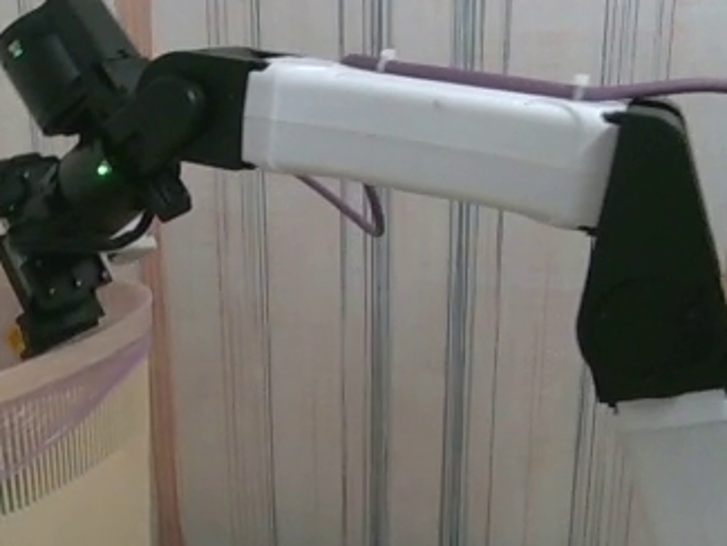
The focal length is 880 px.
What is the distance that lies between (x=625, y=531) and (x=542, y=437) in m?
0.112

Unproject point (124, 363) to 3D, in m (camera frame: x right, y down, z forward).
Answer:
(-0.172, 0.065, 0.612)

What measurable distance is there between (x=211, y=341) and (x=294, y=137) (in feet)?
1.505

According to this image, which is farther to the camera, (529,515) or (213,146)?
(529,515)

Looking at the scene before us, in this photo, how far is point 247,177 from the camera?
79.8 cm

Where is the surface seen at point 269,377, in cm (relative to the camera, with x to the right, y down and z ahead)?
(-9.3, 10.1, 84.5)

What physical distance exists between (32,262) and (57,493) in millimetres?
161

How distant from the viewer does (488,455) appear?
0.814m

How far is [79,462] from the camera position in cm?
58.3

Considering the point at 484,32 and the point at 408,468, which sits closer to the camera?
the point at 484,32

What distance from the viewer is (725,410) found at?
408 millimetres

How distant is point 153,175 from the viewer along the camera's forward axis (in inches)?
18.64

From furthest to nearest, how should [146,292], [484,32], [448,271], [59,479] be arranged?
[448,271] → [484,32] → [146,292] → [59,479]

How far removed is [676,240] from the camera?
387 mm

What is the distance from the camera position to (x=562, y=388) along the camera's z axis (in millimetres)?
782

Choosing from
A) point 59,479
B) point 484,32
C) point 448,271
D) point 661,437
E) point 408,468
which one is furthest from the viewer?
point 408,468

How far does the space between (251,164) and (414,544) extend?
1.748 ft

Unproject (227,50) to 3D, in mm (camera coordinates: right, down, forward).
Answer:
(-73, -118, 458)

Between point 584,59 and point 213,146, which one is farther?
point 584,59

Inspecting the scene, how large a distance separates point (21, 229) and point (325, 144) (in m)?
0.210

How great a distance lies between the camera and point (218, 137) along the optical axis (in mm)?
443

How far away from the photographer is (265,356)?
0.839 meters

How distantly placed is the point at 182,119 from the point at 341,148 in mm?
85
